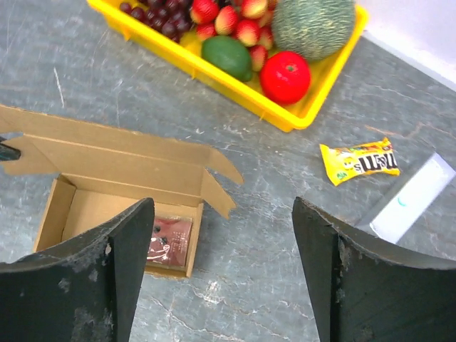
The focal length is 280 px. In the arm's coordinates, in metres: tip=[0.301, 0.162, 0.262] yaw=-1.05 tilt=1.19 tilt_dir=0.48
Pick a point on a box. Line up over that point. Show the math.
Box: pixel (110, 167)
Spot straight below the gripper: (204, 239)
Offset right in the image ≈ -0.106 m
Offset up in the image ≈ 0.068 m
Image right, in the arm's axes = (cos(yaw), sin(yaw)) = (cos(-1.05), sin(-1.05)) = (0.498, -0.867)
Image up, in the arm's axes = (-sin(yaw), cos(yaw)) = (0.867, 0.498)
Move = offset right × image right + offset up × image up = -0.106 × (0.498, -0.867) + 0.068 × (0.867, 0.498) = (0.006, 0.126) m
New position = tip + move = (0.301, 0.162) + (0.006, 0.126) = (0.307, 0.288) m
Distance to move = √(0.006² + 0.126²) = 0.126 m
Lined up already (within 0.02 m)? 0.126 ≥ 0.02, so no
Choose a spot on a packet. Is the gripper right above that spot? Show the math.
Packet: pixel (345, 163)
Spot straight below the gripper: (204, 239)
Offset right in the image ≈ 0.209 m
Offset up in the image ≈ 0.109 m
Image right, in the arm's axes = (cos(yaw), sin(yaw)) = (cos(-1.05), sin(-1.05)) = (0.498, -0.867)
Image up, in the arm's axes = (-sin(yaw), cos(yaw)) = (0.867, 0.498)
Move = offset right × image right + offset up × image up = 0.209 × (0.498, -0.867) + 0.109 × (0.867, 0.498) = (0.199, -0.127) m
New position = tip + move = (0.301, 0.162) + (0.199, -0.127) = (0.500, 0.035) m
Distance to move = √(0.199² + (-0.127)²) = 0.236 m
Lined up (within 0.02 m)? 0.236 ≥ 0.02, so no
